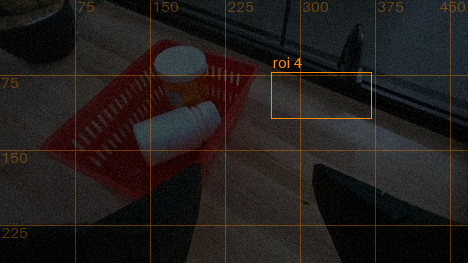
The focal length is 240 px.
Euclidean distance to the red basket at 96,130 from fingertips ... 161 mm.
